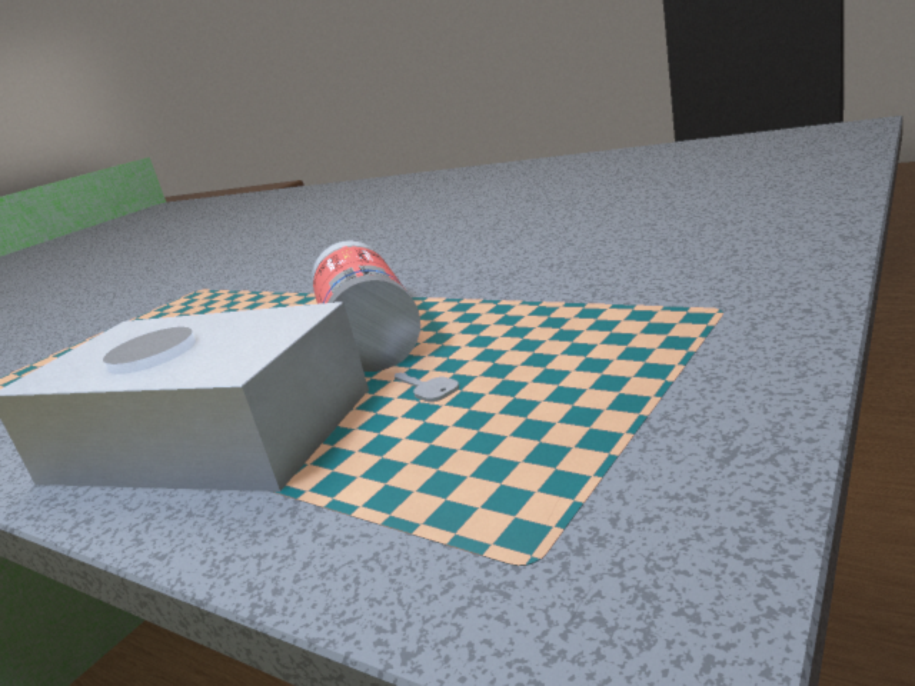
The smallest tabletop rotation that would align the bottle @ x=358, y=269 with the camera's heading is 10 deg.
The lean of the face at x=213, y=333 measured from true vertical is 90 deg.
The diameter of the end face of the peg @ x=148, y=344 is 2 inches.
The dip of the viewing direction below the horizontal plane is 22 deg.
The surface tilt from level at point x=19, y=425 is 90 deg.
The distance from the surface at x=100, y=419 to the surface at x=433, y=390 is 7 inches.
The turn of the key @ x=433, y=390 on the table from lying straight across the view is 50 deg.
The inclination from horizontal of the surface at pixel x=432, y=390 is 2 deg.
